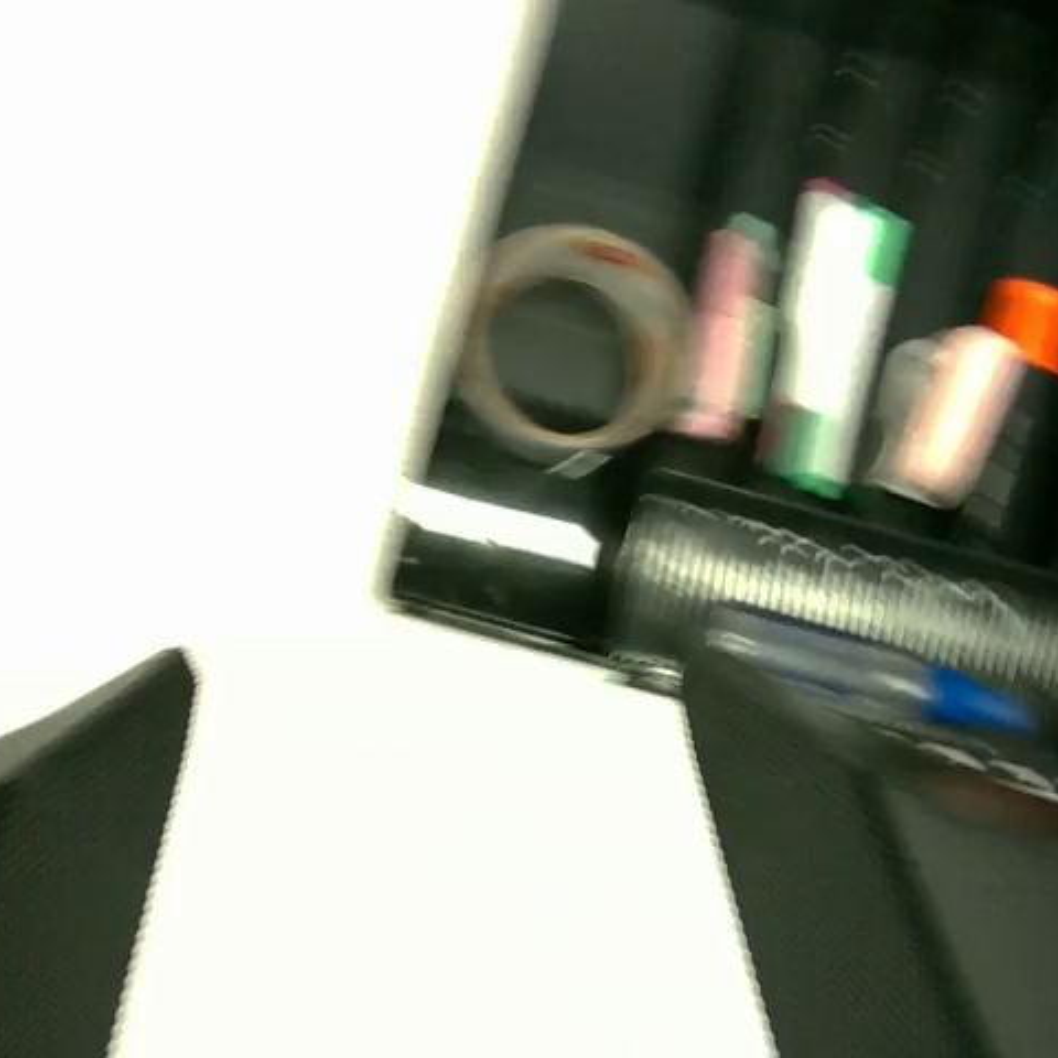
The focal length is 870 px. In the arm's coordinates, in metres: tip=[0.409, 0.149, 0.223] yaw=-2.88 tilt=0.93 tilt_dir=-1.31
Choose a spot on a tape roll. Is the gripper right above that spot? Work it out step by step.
Tape roll: pixel (627, 276)
Where the gripper would land: (438, 613)
Offset right in the image ~ 0.072 m
Offset up in the image ~ 0.131 m
Image right, in the arm's axes = (cos(yaw), sin(yaw)) = (cos(-2.88), sin(-2.88)) = (-0.966, -0.259)
Image up, in the arm's axes = (-sin(yaw), cos(yaw)) = (0.259, -0.966)
Move = offset right * image right + offset up * image up = 0.072 * (-0.966, -0.259) + 0.131 * (0.259, -0.966) = (-0.036, -0.145) m
Goal = tip + move = (0.409, 0.149) + (-0.036, -0.145) = (0.373, 0.004) m
Distance to move = sqrt((-0.036)**2 + (-0.145)**2) = 0.149 m
Lined up (within 0.02 m)? 0.149 >= 0.02, so no
